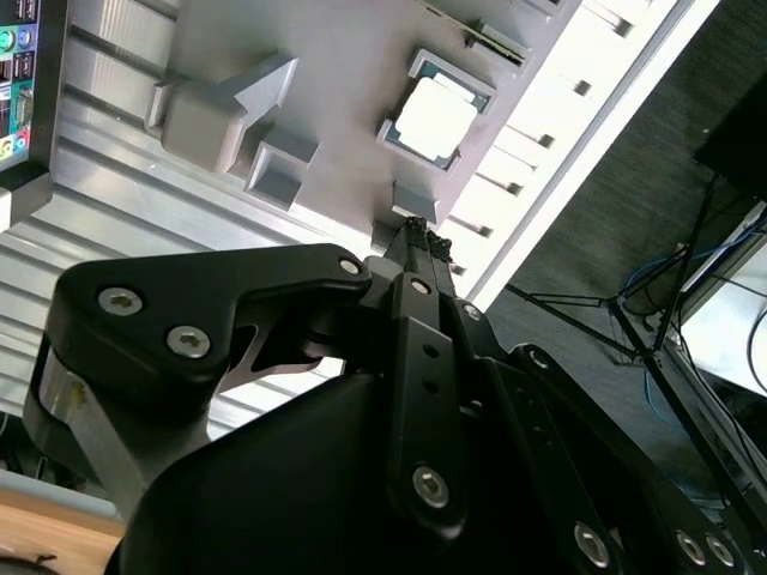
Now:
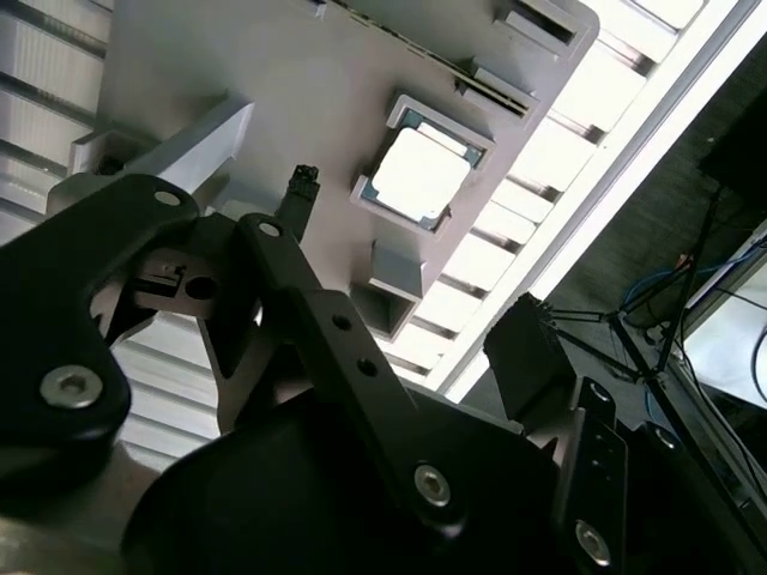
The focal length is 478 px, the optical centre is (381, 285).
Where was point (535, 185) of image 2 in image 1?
[532, 134]
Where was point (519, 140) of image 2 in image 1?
[518, 88]
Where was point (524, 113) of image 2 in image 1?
[521, 62]
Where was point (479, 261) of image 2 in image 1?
[485, 201]
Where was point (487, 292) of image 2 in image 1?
[491, 231]
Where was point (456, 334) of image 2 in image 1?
[463, 270]
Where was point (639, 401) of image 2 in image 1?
[639, 388]
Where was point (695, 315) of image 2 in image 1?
[692, 302]
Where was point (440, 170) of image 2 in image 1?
[452, 114]
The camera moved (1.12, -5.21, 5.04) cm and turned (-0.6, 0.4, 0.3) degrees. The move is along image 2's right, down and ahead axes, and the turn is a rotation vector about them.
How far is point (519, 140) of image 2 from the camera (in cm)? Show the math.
Same point in image 1: (518, 88)
Lens distortion: small
Without the rotation = (518, 88) rotated by (0.6, -0.4, -0.3) degrees = (514, 82)
Disparity in y = 82 - 140 = -58 px
Pixels from centre = 82 - 285 = -203 px
Depth = (focal length × move down - pixels from centre × move ahead) / disparity = (478 × (-5.21) - (-203) × 5.04) / (-58) = (-2490.38 - (-1023.12)) / (-58) = -1467.26 / (-58) = 25.3 cm
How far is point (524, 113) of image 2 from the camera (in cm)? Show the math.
Same point in image 1: (521, 62)
Lens distortion: small
Without the rotation = (521, 62) rotated by (0.6, -0.4, -0.3) degrees = (517, 56)
Disparity in y = 56 - 113 = -57 px
Pixels from centre = 56 - 285 = -229 px
Depth = (focal length × move down - pixels from centre × move ahead) / disparity = (478 × (-5.21) - (-229) × 5.04) / (-57) = (-2490.38 - (-1154.16)) / (-57) = -1336.22 / (-57) = 23.4 cm
